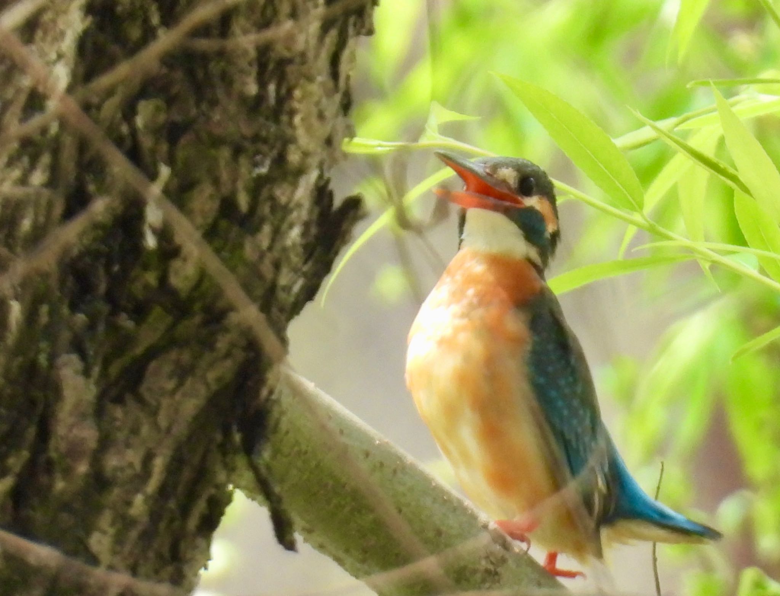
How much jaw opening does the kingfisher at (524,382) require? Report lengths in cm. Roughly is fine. 5 cm
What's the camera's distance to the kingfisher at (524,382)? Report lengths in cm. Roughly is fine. 42 cm
